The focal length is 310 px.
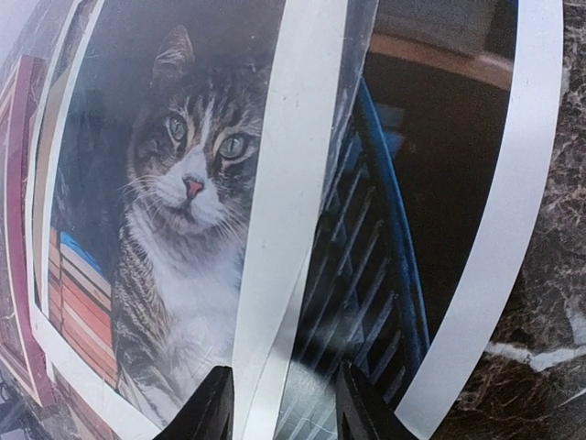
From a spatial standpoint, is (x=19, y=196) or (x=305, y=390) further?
(x=19, y=196)

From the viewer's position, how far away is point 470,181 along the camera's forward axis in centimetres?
7.9

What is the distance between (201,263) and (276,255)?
0.035 m

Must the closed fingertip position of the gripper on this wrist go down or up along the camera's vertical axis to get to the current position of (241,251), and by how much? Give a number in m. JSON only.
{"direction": "up", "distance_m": 0.041}

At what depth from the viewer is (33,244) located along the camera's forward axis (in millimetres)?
242

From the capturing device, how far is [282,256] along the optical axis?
0.107m

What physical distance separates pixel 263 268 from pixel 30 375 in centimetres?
35.4

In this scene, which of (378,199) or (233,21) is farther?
(233,21)

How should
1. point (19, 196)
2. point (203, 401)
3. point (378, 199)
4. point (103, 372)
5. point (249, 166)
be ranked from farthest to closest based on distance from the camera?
1. point (19, 196)
2. point (103, 372)
3. point (249, 166)
4. point (378, 199)
5. point (203, 401)

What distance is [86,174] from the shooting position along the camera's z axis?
0.175m

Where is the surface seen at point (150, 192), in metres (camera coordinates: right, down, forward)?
(-0.064, -0.014, 0.140)

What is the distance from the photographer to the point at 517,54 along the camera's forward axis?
0.069 m

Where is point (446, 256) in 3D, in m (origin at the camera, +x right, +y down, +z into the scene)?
(0.047, 0.010, 0.082)

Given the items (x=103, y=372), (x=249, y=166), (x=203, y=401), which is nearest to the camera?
(x=203, y=401)

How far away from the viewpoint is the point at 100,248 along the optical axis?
166 mm

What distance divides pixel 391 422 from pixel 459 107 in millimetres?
87

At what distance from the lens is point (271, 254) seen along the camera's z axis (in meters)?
0.109

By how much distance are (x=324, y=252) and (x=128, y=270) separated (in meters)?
0.110

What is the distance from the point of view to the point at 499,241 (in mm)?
75

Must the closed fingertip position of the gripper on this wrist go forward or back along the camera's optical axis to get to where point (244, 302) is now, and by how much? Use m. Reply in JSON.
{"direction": "forward", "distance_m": 0.021}

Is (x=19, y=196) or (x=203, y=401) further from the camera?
(x=19, y=196)

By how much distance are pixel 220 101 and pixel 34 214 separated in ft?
0.830

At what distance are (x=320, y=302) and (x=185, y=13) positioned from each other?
15.2 centimetres

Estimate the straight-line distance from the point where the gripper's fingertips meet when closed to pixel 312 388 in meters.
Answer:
0.015

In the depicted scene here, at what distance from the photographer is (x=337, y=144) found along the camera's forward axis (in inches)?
3.82

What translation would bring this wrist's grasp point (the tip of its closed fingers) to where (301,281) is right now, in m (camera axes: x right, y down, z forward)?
(0.005, -0.032, 0.010)

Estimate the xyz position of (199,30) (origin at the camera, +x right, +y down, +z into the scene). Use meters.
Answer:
(-0.041, -0.090, 0.127)
